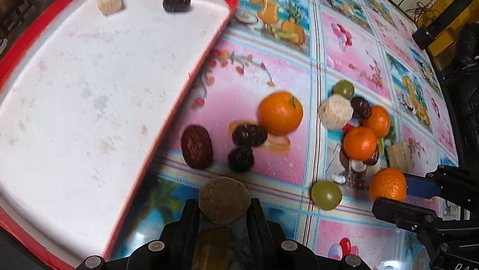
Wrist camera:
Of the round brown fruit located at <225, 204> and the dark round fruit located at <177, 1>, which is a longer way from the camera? the dark round fruit
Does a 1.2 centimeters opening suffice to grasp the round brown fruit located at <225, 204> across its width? no
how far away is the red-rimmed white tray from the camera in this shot 14.4 centimeters
